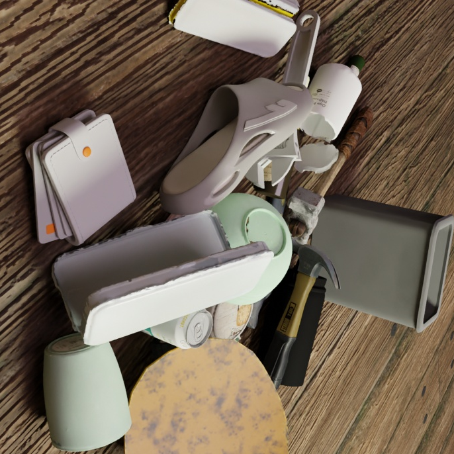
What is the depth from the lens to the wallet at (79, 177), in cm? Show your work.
Opposite edges: (79, 112), (79, 244)
Physical size parallel to the image plane: about 13.0 cm
Size in the image = 244 - 112 = 132 px
Focal length: about 610 px
Distance from the camera = focal length * physical size / size in the image = 610 * 13.0 / 132 = 60.1 cm
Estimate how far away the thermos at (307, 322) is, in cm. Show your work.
Opposite edges: (297, 266), (269, 373)
Physical size parallel to the image plane: about 18.1 cm
Size in the image = sqrt((297 - 269)^2 + (373 - 266)^2) = 111 px
Distance from the camera = focal length * physical size / size in the image = 610 * 18.1 / 111 = 99.5 cm
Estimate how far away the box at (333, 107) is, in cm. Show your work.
Opposite edges: (356, 55), (313, 172)
Physical size parallel to the image plane: about 19.2 cm
Size in the image = sqrt((356 - 313)^2 + (172 - 55)^2) = 125 px
Distance from the camera = focal length * physical size / size in the image = 610 * 19.2 / 125 = 93.7 cm
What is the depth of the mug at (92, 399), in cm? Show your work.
Opposite edges: (78, 332), (78, 451)
Physical size parallel to the image plane: about 12.9 cm
Size in the image = 451 - 332 = 119 px
Distance from the camera = focal length * physical size / size in the image = 610 * 12.9 / 119 = 66.1 cm
